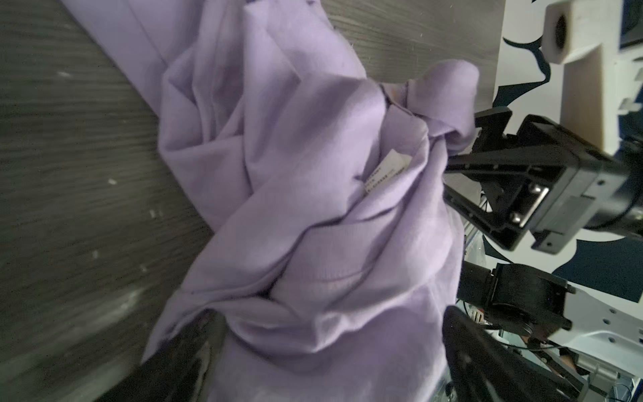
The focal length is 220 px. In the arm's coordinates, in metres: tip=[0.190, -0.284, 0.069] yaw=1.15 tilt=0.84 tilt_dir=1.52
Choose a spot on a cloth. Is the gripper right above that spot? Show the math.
Cloth: pixel (248, 126)
Spot straight below the gripper: (326, 320)
Error right in the picture ≈ -0.018 m
Error up in the picture ≈ 0.074 m
Picture right, in the arm's axes = (cos(yaw), sin(yaw)) = (cos(1.15), sin(1.15)) = (0.408, 0.913)
Picture up, in the arm's axes = (-sin(yaw), cos(yaw)) = (-0.913, 0.408)
Move = error right · picture right + error up · picture up = -0.018 · (0.408, 0.913) + 0.074 · (-0.913, 0.408) = (-0.075, 0.014) m
New position = tip + move = (0.190, -0.284) + (-0.075, 0.014) = (0.115, -0.270) m
Distance to move = √((-0.075)² + 0.014²) = 0.076 m
Lined up (within 0.02 m)? 0.076 ≥ 0.02, so no
